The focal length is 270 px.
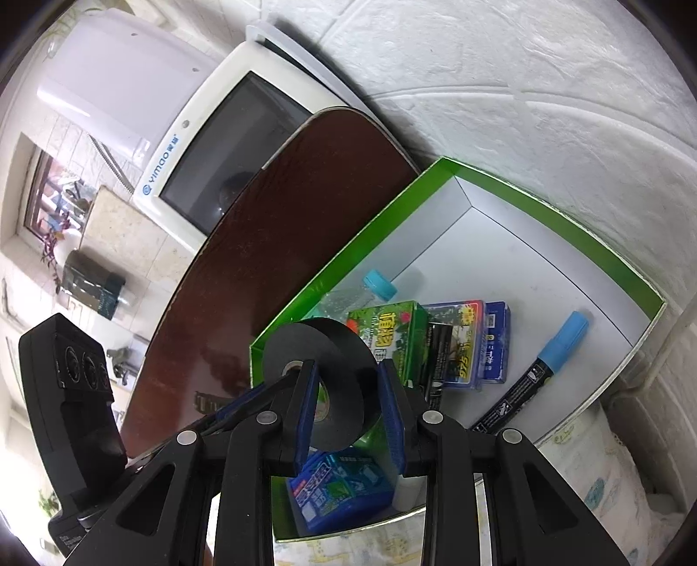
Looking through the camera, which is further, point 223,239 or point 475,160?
point 223,239

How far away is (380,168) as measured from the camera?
0.205 meters

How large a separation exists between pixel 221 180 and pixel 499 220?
0.257 m

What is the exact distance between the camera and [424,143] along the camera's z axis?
0.678ft

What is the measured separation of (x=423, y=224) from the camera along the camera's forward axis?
9.22 inches

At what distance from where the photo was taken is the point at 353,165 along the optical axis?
199 mm

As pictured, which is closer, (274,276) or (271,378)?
(271,378)

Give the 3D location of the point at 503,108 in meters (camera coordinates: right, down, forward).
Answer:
(0.074, -0.089, 0.087)

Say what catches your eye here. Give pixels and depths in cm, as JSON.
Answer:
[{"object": "marker", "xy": [540, 370], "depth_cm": 12.6}, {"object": "green carton", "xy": [392, 331], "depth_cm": 16.9}, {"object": "white appliance", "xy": [218, 156], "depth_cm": 20.8}]

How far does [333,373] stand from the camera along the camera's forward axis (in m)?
0.119

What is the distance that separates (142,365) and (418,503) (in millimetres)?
341

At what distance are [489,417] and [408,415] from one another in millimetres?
97

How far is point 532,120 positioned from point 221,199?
0.253m

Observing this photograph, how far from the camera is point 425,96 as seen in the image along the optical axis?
0.436ft

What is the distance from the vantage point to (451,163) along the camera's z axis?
7.50 inches

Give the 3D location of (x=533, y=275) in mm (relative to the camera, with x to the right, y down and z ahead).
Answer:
(140, -17, 167)

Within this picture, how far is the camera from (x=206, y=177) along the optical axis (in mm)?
215

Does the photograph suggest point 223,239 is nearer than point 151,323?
Yes
